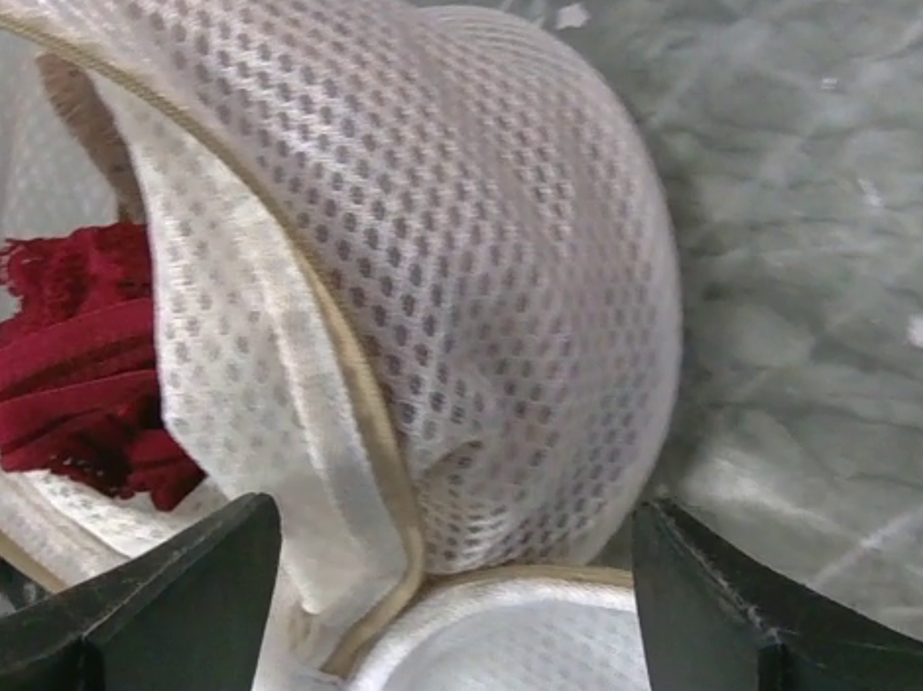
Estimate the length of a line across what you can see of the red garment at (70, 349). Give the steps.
True span ≈ 6.0 cm
Opposite edges: (44, 239), (106, 495)
Apparent span = √((106 − 44)² + (495 − 239)²) = 263 px
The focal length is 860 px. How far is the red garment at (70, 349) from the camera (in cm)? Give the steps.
Depth = focal length × true span ÷ apparent span = 860 × 6.0 ÷ 263 = 19.6 cm
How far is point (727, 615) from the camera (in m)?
0.091
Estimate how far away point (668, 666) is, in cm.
12.0
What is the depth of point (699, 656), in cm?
10.2
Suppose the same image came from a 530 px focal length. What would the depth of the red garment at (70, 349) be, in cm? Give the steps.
Depth = focal length × true span ÷ apparent span = 530 × 6.0 ÷ 263 = 12.1 cm
